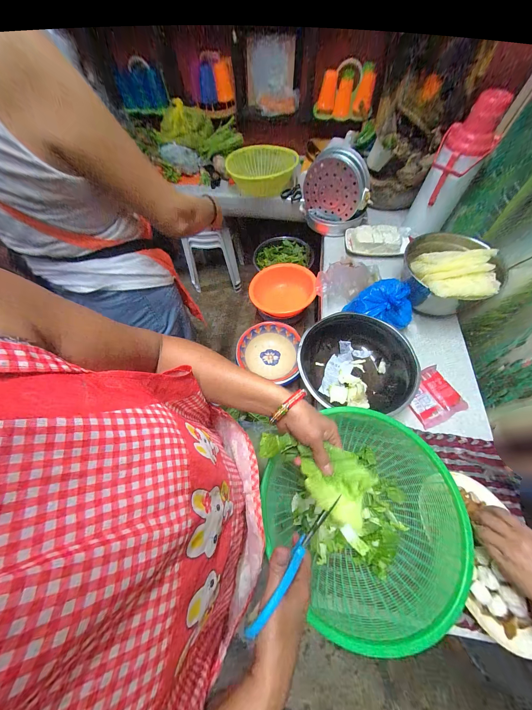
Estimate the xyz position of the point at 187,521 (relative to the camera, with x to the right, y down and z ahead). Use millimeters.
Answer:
(-63, 134, 189)

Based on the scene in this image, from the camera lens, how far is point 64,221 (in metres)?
0.402

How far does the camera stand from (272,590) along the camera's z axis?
0.246m

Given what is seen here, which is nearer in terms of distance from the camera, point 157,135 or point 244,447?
point 244,447

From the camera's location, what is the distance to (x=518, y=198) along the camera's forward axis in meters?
0.613

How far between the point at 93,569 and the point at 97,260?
53.9 cm

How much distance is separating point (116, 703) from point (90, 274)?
1.954ft

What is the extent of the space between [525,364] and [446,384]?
6.44 inches

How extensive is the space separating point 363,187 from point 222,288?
1.238 metres

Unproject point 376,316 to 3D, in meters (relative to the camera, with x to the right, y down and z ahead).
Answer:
(0.304, -0.106, 0.641)

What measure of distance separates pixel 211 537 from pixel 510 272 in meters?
0.890

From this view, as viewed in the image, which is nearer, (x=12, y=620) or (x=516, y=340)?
(x=12, y=620)

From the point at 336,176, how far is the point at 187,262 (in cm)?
108.6

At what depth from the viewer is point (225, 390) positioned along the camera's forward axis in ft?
1.130

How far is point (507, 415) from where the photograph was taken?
57.4 centimetres

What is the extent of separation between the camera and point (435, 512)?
442 millimetres

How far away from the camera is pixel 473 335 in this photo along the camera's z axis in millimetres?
704

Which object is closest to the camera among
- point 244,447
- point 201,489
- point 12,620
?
point 12,620

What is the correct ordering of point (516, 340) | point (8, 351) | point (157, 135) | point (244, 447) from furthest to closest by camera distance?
1. point (157, 135)
2. point (516, 340)
3. point (244, 447)
4. point (8, 351)

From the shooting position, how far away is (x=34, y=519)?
12.6 centimetres

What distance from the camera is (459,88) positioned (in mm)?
676

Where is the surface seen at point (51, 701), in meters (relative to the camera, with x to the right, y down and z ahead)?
(-0.101, 0.162, 0.110)
